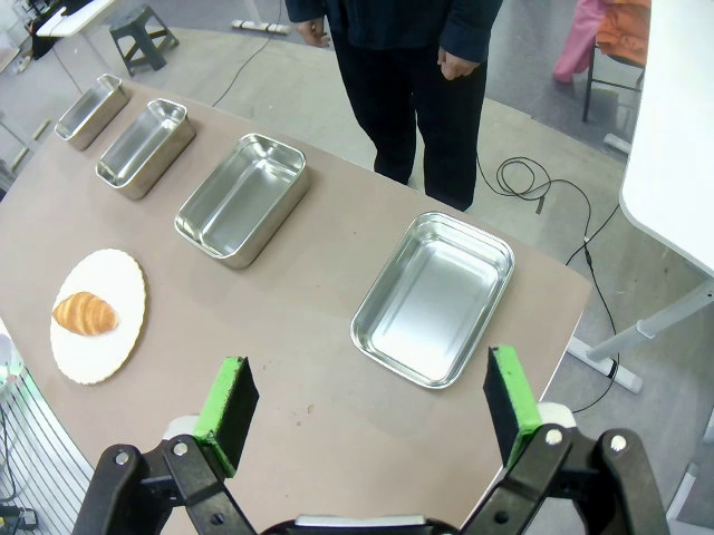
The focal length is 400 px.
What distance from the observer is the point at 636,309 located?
122.2 cm

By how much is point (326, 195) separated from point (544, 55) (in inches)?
76.26

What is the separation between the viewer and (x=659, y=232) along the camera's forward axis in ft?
1.52

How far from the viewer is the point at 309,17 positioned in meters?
0.71

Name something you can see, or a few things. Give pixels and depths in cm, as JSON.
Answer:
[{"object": "bread", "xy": [85, 313], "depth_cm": 50.7}]

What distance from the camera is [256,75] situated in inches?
80.11

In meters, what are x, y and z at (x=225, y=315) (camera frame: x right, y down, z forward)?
(-0.174, 0.054, 0.511)

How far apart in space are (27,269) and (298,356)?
62.8 centimetres

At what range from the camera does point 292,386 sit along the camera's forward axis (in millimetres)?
462

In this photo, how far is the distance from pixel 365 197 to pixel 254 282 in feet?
0.61

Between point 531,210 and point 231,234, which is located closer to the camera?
point 231,234

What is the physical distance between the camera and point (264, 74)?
2.03 m

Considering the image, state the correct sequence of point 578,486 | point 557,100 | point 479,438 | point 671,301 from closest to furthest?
point 578,486, point 479,438, point 671,301, point 557,100

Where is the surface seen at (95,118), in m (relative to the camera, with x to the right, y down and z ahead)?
(-0.563, -0.337, 0.688)

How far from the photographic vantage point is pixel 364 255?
509mm

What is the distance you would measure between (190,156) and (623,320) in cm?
141.7

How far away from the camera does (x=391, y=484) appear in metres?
0.40

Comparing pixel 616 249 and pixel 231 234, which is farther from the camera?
pixel 616 249
